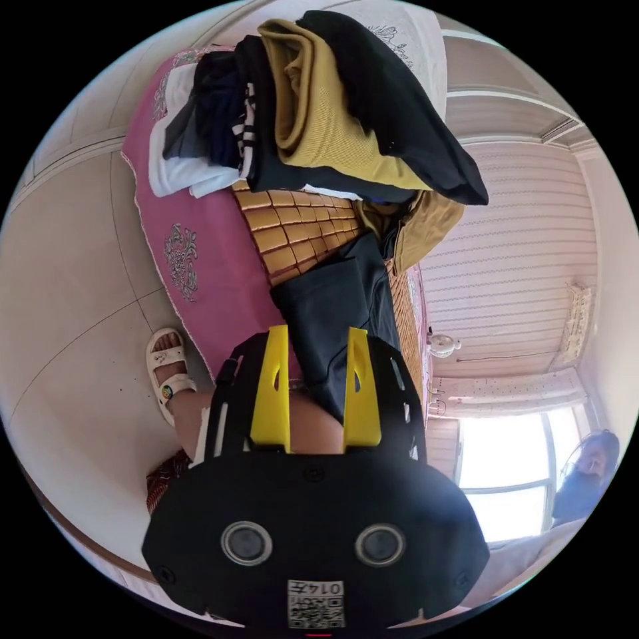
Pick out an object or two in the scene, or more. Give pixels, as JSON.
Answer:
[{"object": "bright window", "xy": [506, 466]}]

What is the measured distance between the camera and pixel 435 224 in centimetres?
40.4

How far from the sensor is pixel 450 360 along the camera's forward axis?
2.110m

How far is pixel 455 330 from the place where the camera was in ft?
6.313

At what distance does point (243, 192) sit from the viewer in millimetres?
160

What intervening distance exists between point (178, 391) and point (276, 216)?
49.9 centimetres

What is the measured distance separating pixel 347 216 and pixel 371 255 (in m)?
0.096

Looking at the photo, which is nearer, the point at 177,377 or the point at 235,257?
the point at 235,257

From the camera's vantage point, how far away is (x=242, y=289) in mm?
194

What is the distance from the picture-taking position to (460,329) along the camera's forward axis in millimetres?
1881

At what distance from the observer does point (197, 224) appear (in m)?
0.180

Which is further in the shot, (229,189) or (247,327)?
(247,327)

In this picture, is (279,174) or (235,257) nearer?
(279,174)

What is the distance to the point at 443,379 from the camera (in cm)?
222.1

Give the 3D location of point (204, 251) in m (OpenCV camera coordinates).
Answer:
(-0.144, -0.091, 0.196)

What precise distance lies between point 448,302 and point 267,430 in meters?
2.309

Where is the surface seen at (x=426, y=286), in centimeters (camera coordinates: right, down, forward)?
(117.4, -43.4, 187.3)

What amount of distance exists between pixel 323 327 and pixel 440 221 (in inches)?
18.75
